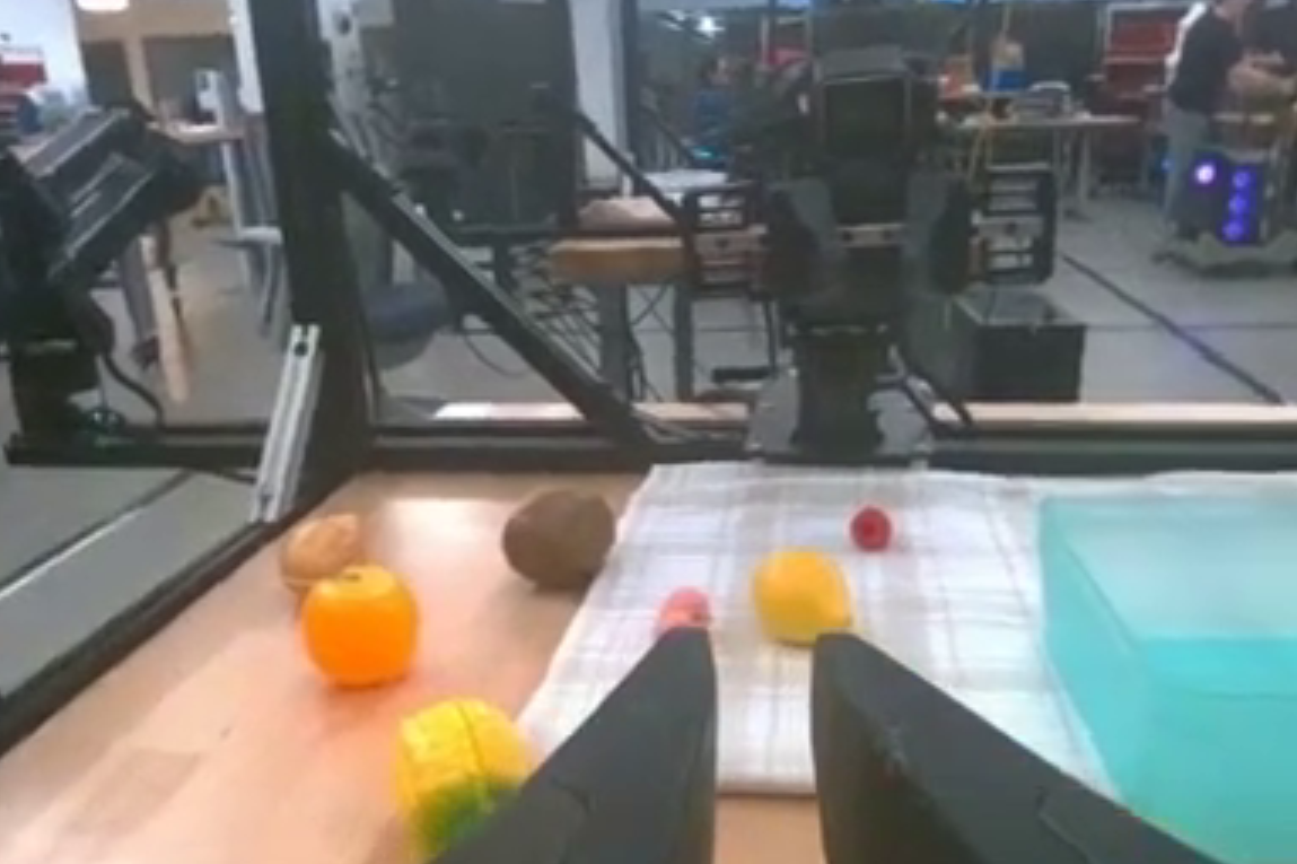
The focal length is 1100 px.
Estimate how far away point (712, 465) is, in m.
0.76
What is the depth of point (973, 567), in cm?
58.9
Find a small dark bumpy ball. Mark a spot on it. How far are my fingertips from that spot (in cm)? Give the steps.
Where the fingertips would meet: at (755, 713), depth ≈ 10.9 cm
Small dark bumpy ball: at (560, 533), depth ≈ 58.7 cm
Ahead = object depth − fingertip depth = 58.7 − 10.9 = 47.8 cm
Right of the fingertips ≈ -5.7 cm
Down from the fingertips ≈ -1.4 cm
Straight-line distance = √(ahead² + right² + down²) = √(47.8² + (-5.7)² + (-1.4)²) = 48.2 cm
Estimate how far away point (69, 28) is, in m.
4.05
